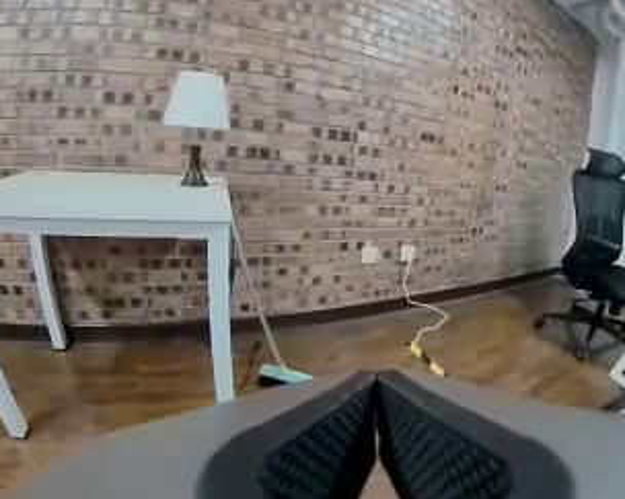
How far is the surface at (274,29) from where the picture was taken in inches? Leave out the unit.
43.0
distance the surface at (274,29) and the surface at (615,122)
Report lengths in inches. Leave out the unit.
101.1
Check whether the distance from the camera to the surface at (307,1) is below 100 in. Write 1 for yes and 0 for no.
1
Work out how far the surface at (615,122) is from the camera's viewpoint. Report lengths in inches. Leave out the unit.
62.7
